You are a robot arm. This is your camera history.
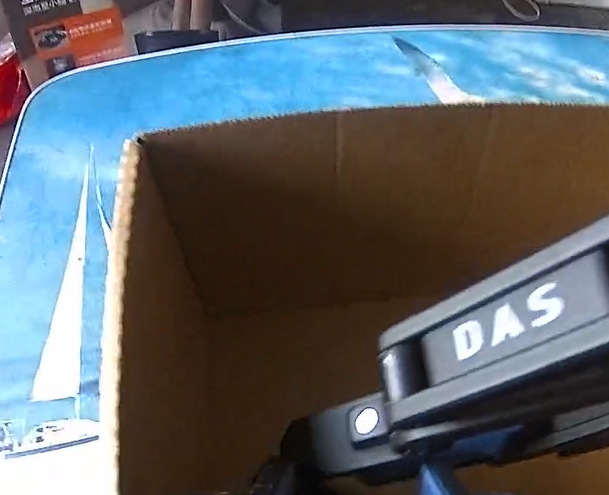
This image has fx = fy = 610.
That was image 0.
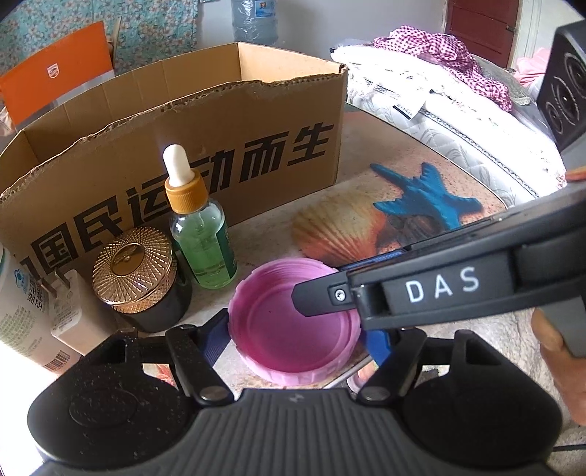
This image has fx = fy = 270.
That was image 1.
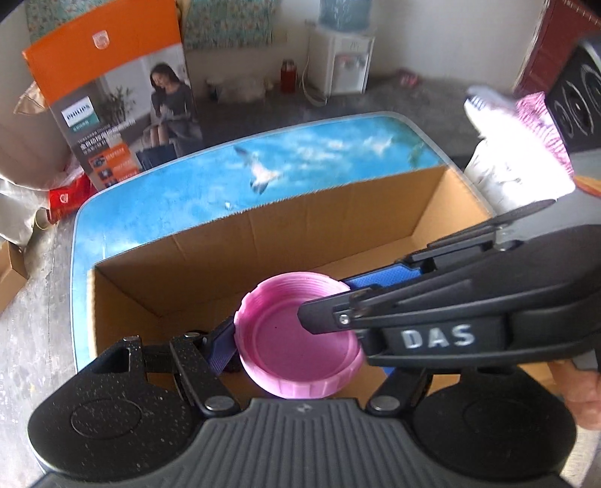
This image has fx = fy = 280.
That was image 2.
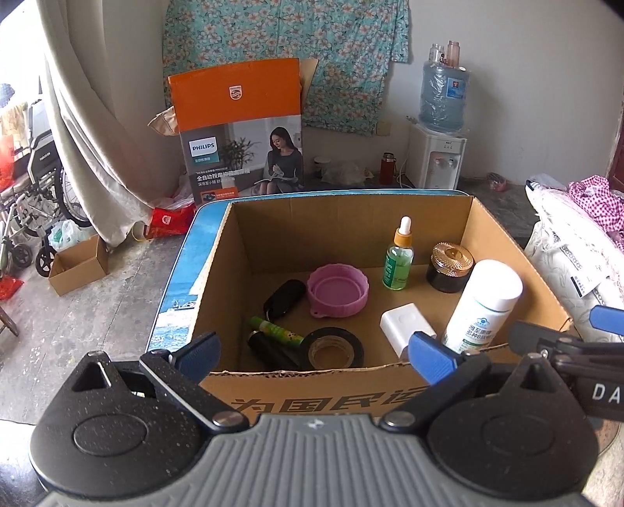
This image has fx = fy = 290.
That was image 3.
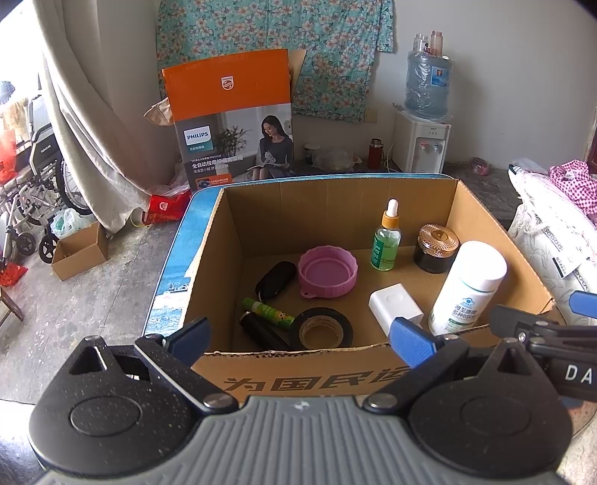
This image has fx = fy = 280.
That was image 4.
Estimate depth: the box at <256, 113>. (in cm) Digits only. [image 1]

15.3

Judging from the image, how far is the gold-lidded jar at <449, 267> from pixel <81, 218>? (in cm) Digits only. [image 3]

165.9

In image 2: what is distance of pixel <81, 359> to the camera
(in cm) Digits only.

22.6

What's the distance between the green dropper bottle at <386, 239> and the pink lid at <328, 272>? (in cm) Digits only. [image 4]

8.4

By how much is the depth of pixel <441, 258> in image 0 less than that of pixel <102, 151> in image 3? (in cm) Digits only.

60.8

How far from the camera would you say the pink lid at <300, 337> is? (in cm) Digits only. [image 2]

14.2

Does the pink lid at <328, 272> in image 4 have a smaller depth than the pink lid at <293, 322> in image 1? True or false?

false

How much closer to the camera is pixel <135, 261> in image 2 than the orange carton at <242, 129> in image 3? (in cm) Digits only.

73.7

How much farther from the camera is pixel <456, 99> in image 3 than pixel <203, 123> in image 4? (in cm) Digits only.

32.2

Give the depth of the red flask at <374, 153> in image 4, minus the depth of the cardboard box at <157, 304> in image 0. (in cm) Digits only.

135.5

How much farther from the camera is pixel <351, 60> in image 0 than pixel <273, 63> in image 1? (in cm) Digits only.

17.9

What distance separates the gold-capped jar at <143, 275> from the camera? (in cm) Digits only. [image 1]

13.5

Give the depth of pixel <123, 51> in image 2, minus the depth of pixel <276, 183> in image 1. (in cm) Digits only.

27.9

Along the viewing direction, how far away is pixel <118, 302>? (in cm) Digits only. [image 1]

12.5

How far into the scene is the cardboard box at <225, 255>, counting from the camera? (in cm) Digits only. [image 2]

22.2

